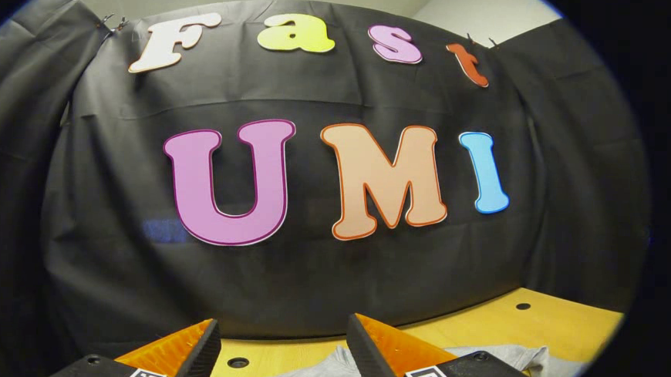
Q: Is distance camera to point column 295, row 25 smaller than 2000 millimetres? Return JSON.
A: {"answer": true}
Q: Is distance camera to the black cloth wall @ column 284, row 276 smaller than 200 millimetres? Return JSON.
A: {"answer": false}
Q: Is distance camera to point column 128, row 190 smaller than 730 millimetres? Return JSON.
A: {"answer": true}
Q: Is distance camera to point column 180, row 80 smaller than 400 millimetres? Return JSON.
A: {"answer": false}
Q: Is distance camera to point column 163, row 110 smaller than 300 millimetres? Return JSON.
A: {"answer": false}
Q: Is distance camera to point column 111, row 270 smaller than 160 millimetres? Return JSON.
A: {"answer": false}
